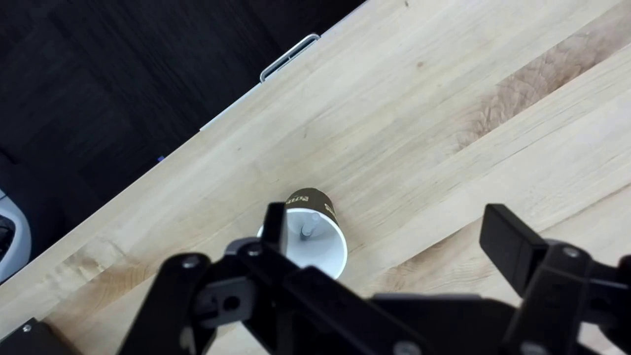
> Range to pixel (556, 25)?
about 0.377 m
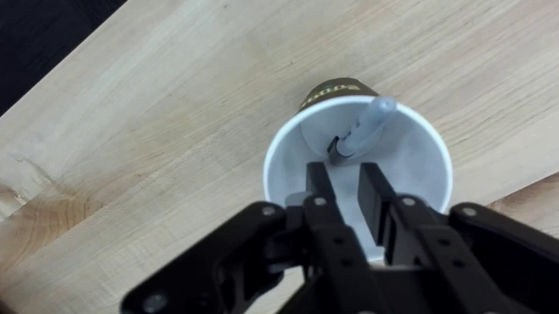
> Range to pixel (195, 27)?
about 0.254 m
